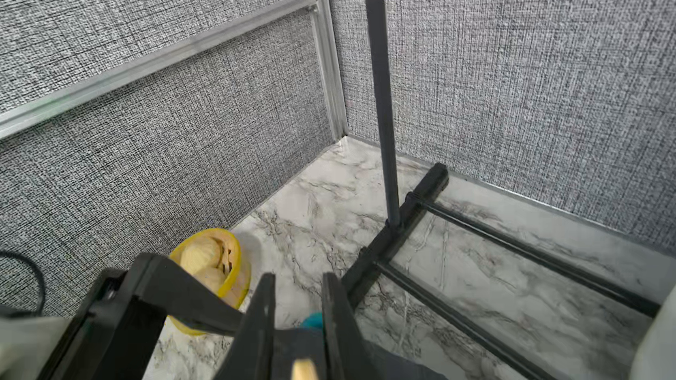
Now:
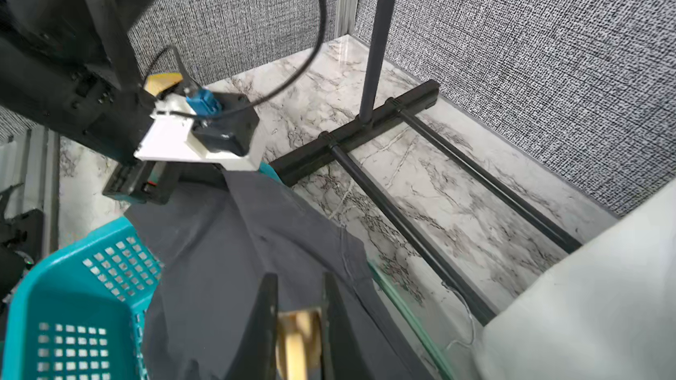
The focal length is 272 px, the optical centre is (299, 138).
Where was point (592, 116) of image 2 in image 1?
[592, 164]
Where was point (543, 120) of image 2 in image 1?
[552, 175]
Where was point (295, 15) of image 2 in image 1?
[296, 135]
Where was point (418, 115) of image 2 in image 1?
[438, 199]
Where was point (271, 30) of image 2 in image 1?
[279, 155]
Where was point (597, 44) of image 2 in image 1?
[566, 108]
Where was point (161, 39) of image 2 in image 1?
[189, 199]
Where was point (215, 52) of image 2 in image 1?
[235, 191]
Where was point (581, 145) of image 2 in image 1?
[596, 190]
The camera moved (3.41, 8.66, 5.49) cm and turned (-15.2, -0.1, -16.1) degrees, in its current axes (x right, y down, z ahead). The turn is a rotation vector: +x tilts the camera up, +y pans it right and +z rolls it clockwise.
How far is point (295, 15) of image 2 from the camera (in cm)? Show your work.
Same point in image 1: (296, 135)
Lens distortion: small, but non-square pixels can throw off triangulation
Estimated depth ≈ 71.6 cm
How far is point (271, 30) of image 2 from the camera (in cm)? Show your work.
Same point in image 1: (279, 155)
Lens distortion: small, but non-square pixels can throw off triangulation
Estimated depth ≈ 70.4 cm
